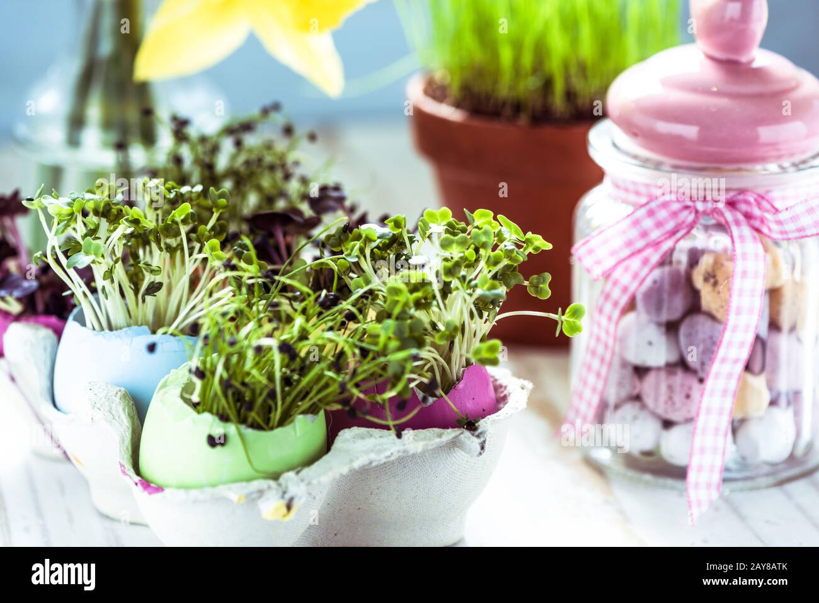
Confirm or deny: the microgreen sprout at x=443, y=286 is wider than 0.03 meters. Reply YES or NO.
Answer:
YES
How long is the purple eggshell at x=431, y=415 at its longest point (m)?
Answer:
0.043 meters
Actual length of the terracotta pot at x=527, y=191, please. In m, please.
Answer:
0.106 meters
Find the distance between the purple eggshell at x=431, y=415 and the camera. In m, please.
Answer:
0.392 meters
Estimate the camera's range to the microgreen sprout at x=443, y=286. In m, please.
Answer:
0.389 meters
